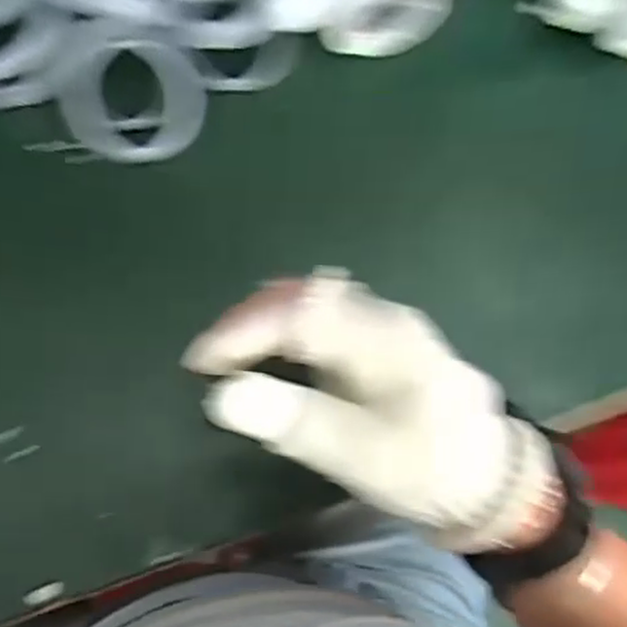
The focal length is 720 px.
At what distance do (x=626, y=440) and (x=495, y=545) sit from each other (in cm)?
90.4

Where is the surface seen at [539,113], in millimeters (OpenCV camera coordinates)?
(146, -120, 498)

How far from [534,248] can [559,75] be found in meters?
0.104

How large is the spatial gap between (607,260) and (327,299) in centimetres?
26.1

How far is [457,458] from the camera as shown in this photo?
27.6cm

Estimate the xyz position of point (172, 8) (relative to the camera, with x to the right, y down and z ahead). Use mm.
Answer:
(-73, -151, 416)

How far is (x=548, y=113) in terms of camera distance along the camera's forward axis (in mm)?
494

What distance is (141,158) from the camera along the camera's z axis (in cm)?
41.0

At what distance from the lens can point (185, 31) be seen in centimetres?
41.9

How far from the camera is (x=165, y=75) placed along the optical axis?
41.0 centimetres

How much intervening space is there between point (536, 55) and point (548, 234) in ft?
0.356

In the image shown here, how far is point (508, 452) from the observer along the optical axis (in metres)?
0.285

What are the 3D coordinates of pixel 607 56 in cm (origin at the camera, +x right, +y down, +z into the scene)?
(17.5, -14.4, 46.7)

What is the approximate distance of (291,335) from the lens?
280 millimetres

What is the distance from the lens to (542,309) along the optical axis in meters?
0.498

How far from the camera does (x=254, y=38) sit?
0.428m
